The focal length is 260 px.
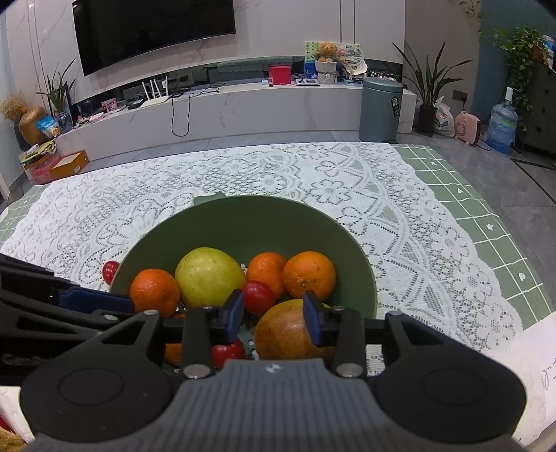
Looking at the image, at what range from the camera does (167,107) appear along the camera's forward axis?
4.804 feet

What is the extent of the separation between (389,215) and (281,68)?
153.1 cm

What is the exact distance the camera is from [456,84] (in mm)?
1516

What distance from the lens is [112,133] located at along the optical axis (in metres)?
1.539

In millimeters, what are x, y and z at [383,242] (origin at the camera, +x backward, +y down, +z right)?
(-303, 10, 134)

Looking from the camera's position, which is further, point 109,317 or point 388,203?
point 388,203

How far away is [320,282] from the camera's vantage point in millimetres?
204

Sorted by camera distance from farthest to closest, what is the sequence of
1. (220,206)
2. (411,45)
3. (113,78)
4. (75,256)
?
(113,78) > (411,45) > (75,256) > (220,206)

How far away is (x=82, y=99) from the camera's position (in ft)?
5.023

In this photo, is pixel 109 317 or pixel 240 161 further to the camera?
pixel 240 161

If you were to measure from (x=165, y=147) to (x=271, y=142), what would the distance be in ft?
2.400

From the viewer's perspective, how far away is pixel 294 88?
142.9cm

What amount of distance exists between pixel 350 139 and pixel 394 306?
1484mm

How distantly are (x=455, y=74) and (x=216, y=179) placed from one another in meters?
2.240

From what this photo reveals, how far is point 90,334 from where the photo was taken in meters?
0.073

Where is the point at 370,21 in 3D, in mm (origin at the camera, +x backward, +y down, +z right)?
(-1264, -1481, 674)

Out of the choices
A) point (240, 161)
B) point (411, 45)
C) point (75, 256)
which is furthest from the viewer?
point (411, 45)

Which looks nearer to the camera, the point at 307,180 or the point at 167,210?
the point at 167,210

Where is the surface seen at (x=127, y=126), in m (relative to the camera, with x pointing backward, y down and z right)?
(-1.517, -0.764, -1.037)

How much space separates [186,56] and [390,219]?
1.819 meters

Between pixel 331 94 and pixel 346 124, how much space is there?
234 millimetres

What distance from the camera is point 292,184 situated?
0.407 meters

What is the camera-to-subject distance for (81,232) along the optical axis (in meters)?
0.356
